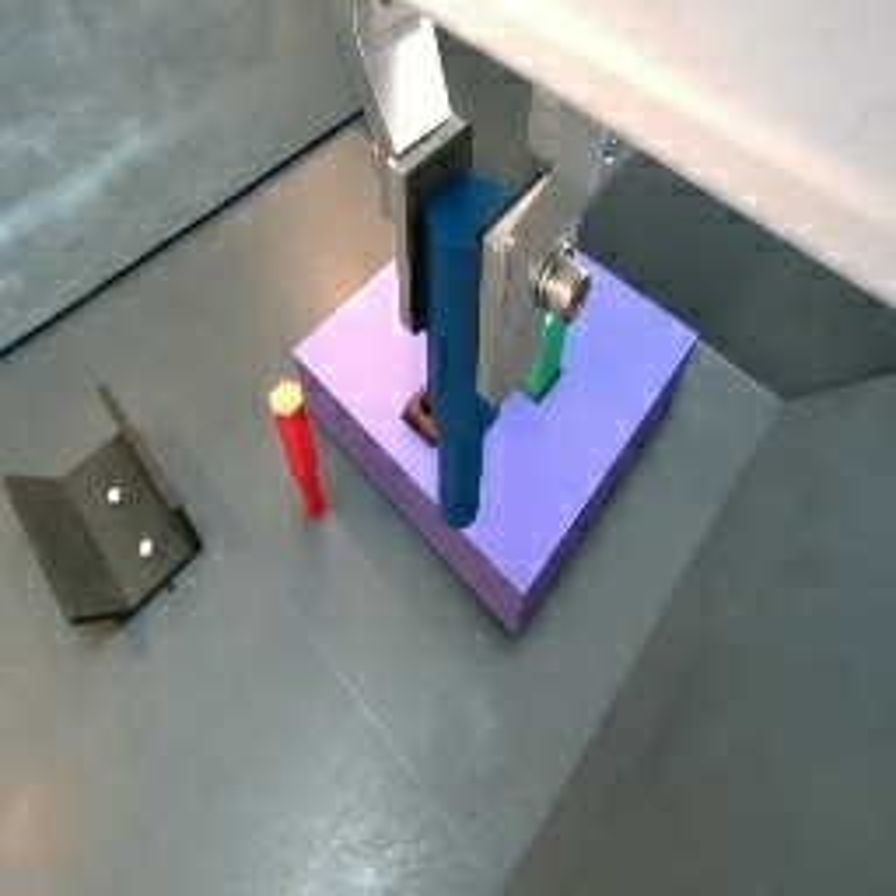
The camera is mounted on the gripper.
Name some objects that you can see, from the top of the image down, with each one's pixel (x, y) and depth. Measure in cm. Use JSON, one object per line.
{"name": "purple block", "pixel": [551, 467], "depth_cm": 38.0}
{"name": "black angled bracket", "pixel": [106, 533], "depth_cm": 41.3}

